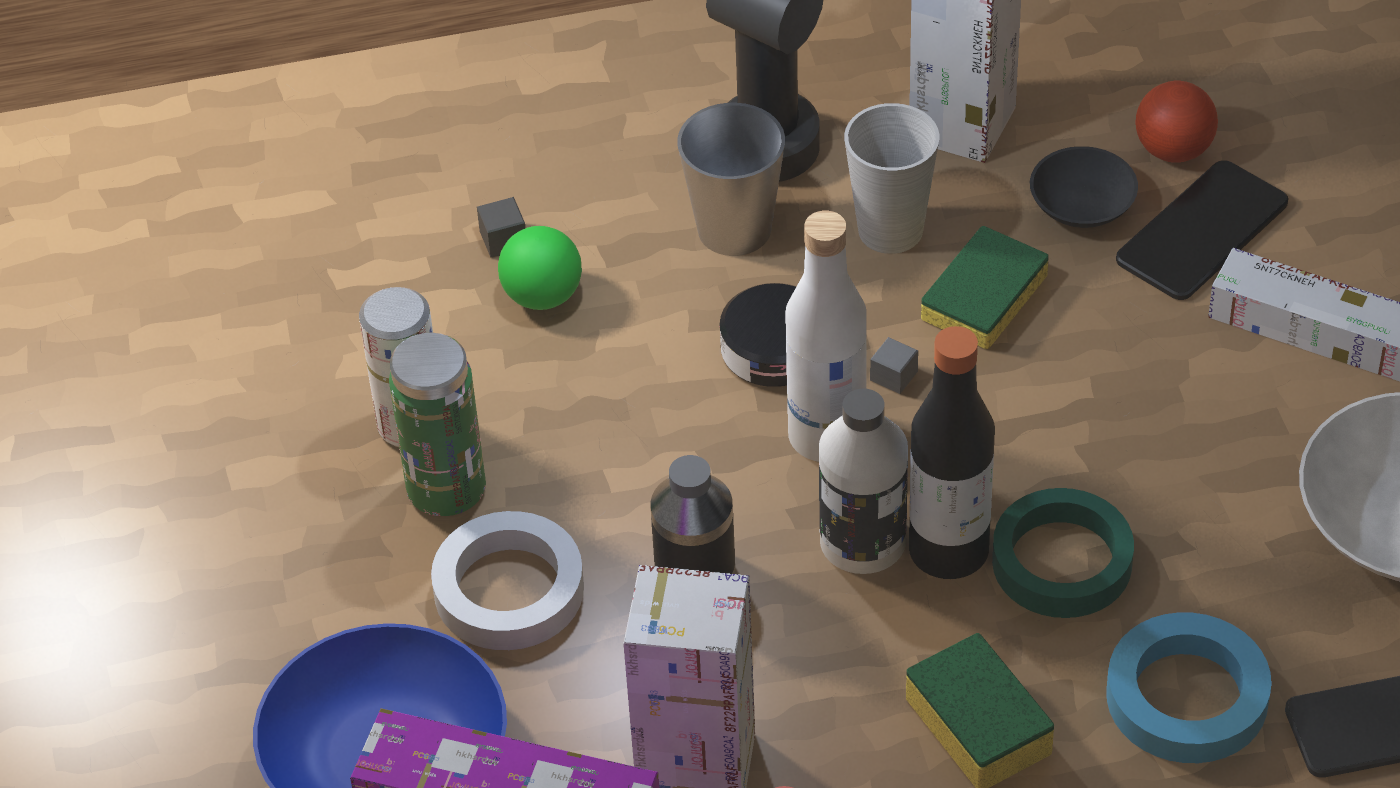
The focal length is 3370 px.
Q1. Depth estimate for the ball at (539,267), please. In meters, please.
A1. About 2.65 m.

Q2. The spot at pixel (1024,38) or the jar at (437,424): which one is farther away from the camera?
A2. The spot at pixel (1024,38).

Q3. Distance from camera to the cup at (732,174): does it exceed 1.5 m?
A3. Yes.

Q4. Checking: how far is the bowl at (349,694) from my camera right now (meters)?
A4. About 2.45 m.

